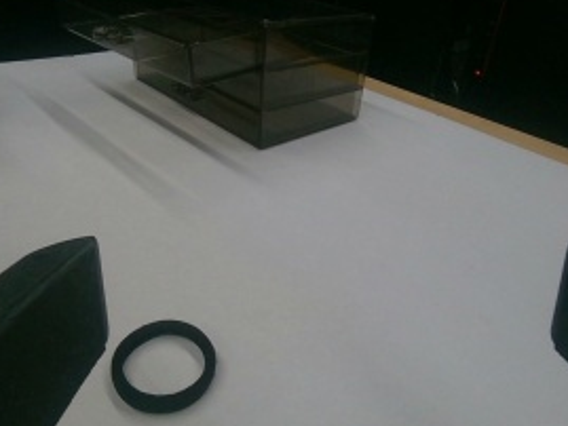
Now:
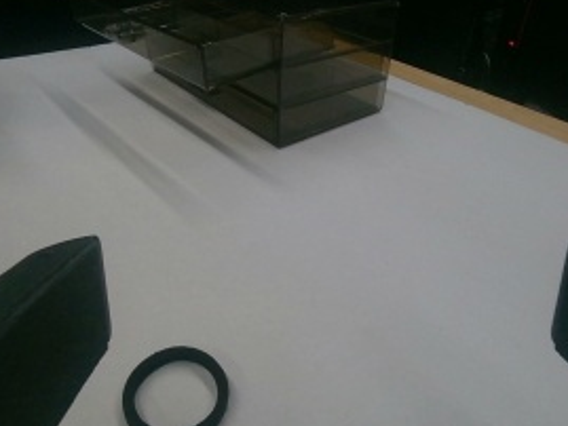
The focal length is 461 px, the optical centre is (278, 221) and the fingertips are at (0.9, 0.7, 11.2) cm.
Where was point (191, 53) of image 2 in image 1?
[178, 52]
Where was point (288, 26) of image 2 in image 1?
[270, 32]
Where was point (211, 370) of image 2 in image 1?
[199, 343]
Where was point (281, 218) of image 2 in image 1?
[264, 210]
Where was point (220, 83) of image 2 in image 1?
[205, 83]
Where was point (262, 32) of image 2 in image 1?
[247, 36]
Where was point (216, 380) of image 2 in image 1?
[203, 352]
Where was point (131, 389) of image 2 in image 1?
[121, 357]
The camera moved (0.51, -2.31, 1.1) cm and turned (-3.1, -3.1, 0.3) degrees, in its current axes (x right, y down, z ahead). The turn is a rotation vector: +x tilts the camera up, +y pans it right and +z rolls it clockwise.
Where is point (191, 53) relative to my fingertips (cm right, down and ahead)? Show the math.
In image 1: (178, 52)
Lens distortion: small
Corrected for the turn = (178, 52) rotated by (3.1, 3.1, -0.3) degrees = (201, 26)
Shift in y = 26 - 53 = -27 px
Pixels from centre = 26 - 221 = -195 px
Depth = (focal length * move down - pixels from centre * move ahead) / shift = (461 * (-2.31) - (-195) * 1.1) / (-27) = (-1064.91 - (-214.5)) / (-27) = -850.41 / (-27) = 31.5 cm
Right of the camera = (x - centre x) * depth / focal length = (191 - 278) * 31.5 / 461 = -5.9 cm
Down from the camera = (y - centre y) * depth / focal length = (53 - 221) * 31.5 / 461 = -11.5 cm
Offset = (right, down, depth) - fingertips = (-5.9, -11.5, 31.5) - (0.9, 0.7, 11.2) = (-6.8, -12.2, 20.3) cm
Would closing now pinch that exact spot? no
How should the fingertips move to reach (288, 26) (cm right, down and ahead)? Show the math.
In image 1: (270, 32)
Lens distortion: small
Corrected for the turn = (270, 32) rotated by (3.1, 3.1, -0.3) degrees = (294, 2)
Shift in y = 2 - 26 = -24 px
Pixels from centre = 2 - 221 = -219 px
Depth = (focal length * move down - pixels from centre * move ahead) / shift = (461 * (-2.31) - (-219) * 1.1) / (-24) = (-1064.91 - (-240.9)) / (-24) = -824.01 / (-24) = 34.3 cm
Right of the camera = (x - centre x) * depth / focal length = (288 - 278) * 34.3 / 461 = 0.7 cm
Down from the camera = (y - centre y) * depth / focal length = (26 - 221) * 34.3 / 461 = -14.5 cm
Offset = (right, down, depth) - fingertips = (0.7, -14.5, 34.3) - (0.9, 0.7, 11.2) = (-0.2, -15.2, 23.1) cm
Would closing now pinch that exact spot? no
